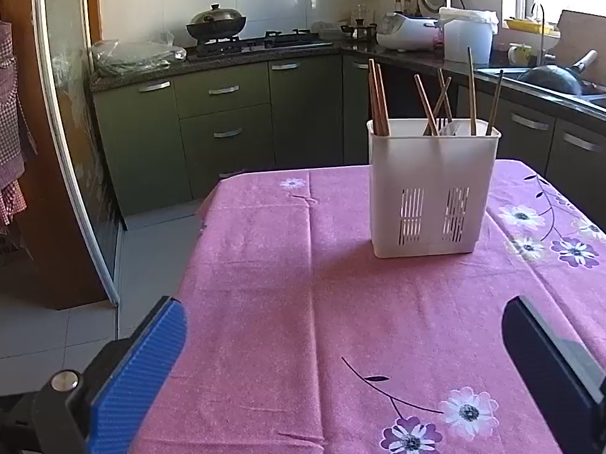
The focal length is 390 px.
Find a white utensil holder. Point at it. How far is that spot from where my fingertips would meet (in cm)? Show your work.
Where the fingertips would meet: pixel (342, 295), depth ≈ 13.1 cm
White utensil holder: pixel (428, 186), depth ≈ 41.9 cm
Forward = object depth - fingertip depth = 41.9 - 13.1 = 28.8 cm
Right of the fingertips ≈ 9.5 cm
Down from the fingertips ≈ -4.4 cm
Straight-line distance = √(forward² + right² + down²) = √(28.8² + 9.5² + (-4.4)²) = 30.6 cm
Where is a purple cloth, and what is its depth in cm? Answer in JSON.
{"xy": [265, 436], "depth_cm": 25.8}
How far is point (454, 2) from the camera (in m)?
1.770
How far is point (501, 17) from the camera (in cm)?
158.2
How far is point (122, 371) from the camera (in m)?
0.072
